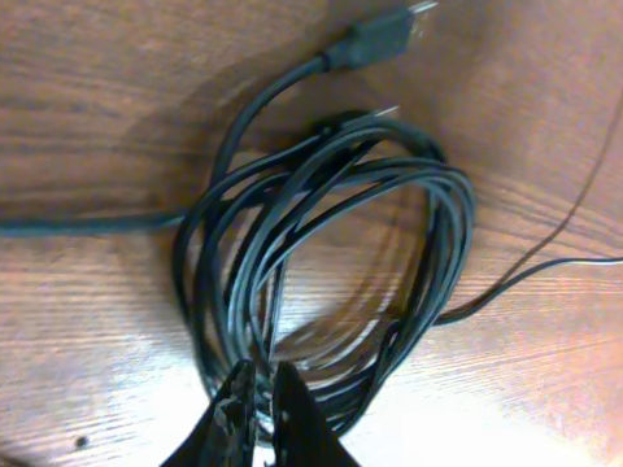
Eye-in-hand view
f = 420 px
Prompt: teleop check: sideways distance from claw to the flat plug @ column 379, row 36? Measure in millimeters. A rough figure will do.
Response: right: 35 mm

Prompt: I need the approach-axis distance from the fingertips to the coil @ column 216, row 271. Measure in millimeters. A rough figure will do.
Response: 37 mm

Prompt: Relative to my fingertips, how far to the side is the coil @ column 216, row 271? Measure in millimeters. A rough figure will do.
Response: left: 17 mm

Prompt: How far forward is the flat plug @ column 379, row 36, measured from the fingertips along where the gripper points? Measure in millimeters. A rough figure will do.
Response: 83 mm

Prompt: Do the fingers need to come up or go down in the wrist cam's view to aim at the flat plug @ column 379, row 36?
Response: up

Prompt: Vertically, in the gripper's view, how far is the coil @ column 216, row 271 from the jaws' center line? Measure in millimeters. A rough figure will do.
Response: up: 7 mm

